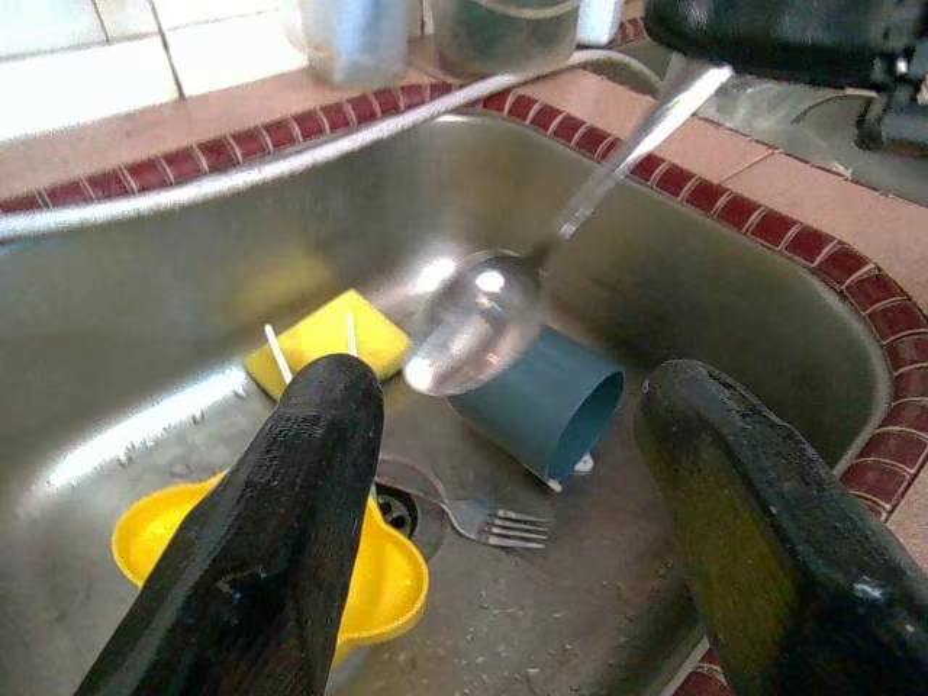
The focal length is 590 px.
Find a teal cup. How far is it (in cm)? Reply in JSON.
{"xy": [545, 409], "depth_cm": 32.3}
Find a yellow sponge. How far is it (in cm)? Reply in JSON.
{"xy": [321, 334], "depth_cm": 40.0}
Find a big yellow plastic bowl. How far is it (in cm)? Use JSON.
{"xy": [387, 590], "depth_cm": 27.2}
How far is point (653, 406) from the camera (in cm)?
10.0
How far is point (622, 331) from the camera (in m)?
0.394
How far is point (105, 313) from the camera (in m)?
0.310
